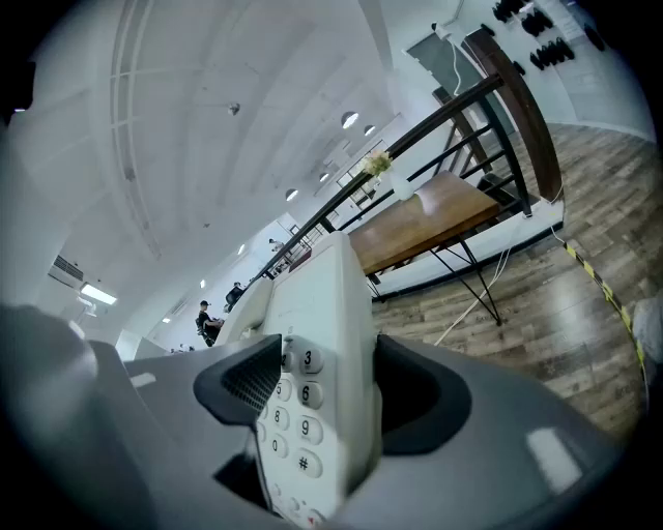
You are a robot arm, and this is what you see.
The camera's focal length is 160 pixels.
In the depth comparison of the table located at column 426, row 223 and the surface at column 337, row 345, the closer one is the surface at column 337, row 345.
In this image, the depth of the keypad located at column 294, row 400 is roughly 7 centimeters.
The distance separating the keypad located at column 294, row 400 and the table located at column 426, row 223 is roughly 73 centimeters.
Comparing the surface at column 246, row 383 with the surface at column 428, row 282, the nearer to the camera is the surface at column 246, row 383.
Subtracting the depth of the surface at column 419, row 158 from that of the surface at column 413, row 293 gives -58 centimeters.
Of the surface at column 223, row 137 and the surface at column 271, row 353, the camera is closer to the surface at column 271, row 353.
